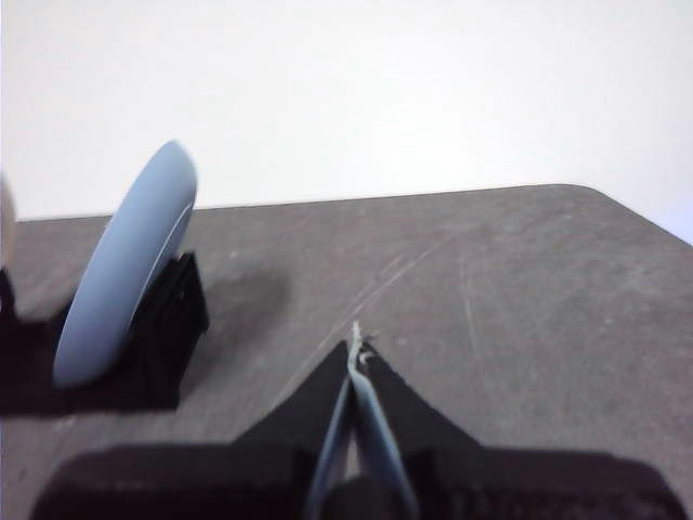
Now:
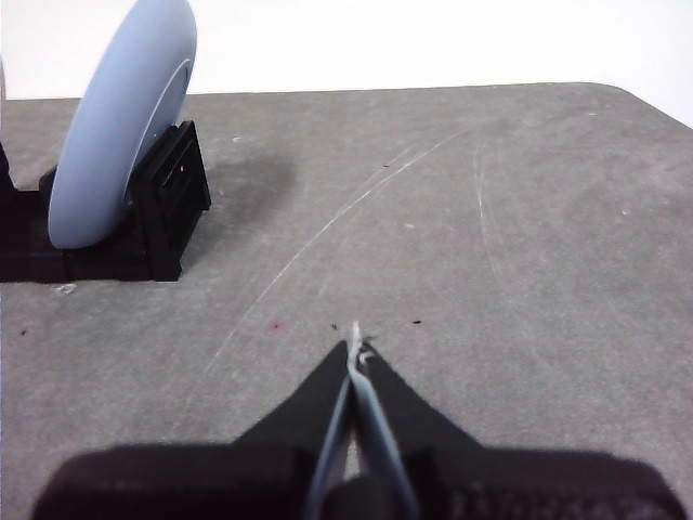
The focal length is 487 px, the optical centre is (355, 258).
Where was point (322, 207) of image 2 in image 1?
[316, 324]
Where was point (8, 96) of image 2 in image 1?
[17, 219]
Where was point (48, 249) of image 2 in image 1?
[51, 389]
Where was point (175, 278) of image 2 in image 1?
[174, 409]
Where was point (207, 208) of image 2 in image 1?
[205, 330]
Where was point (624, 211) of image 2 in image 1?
[607, 320]
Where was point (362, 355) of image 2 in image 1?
on the gripper
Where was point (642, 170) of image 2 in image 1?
[620, 275]
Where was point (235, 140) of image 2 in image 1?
[232, 256]
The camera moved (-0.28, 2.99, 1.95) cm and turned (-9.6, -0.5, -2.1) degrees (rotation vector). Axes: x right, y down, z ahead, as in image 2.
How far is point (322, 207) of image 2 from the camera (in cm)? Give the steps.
Match in image 1: (316, 324)
Lens distortion: small
With the camera's turn undone = (316, 324) rotated by (9.6, 0.5, 2.1) degrees = (320, 241)
Parallax in y = 241 - 207 = 34 px
Pixels from centre = 241 - 258 = -17 px
Depth = (focal length * move down - pixels from centre * move ahead) / parallax = (487 * 2.99 - (-17) * 1.95) / 34 = (1456.13 - (-33.15)) / 34 = 1489.28 / 34 = 43.8 cm
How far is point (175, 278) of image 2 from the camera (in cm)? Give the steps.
Match in image 1: (174, 409)
Lens distortion: small
With the camera's turn undone = (174, 409) rotated by (9.6, 0.5, 2.1) degrees = (181, 317)
Parallax in y = 317 - 278 = 39 px
Pixels from centre = 317 - 258 = 59 px
Depth = (focal length * move down - pixels from centre * move ahead) / parallax = (487 * 2.99 - 59 * 1.95) / 39 = (1456.13 - 115.05) / 39 = 1341.08 / 39 = 34.4 cm
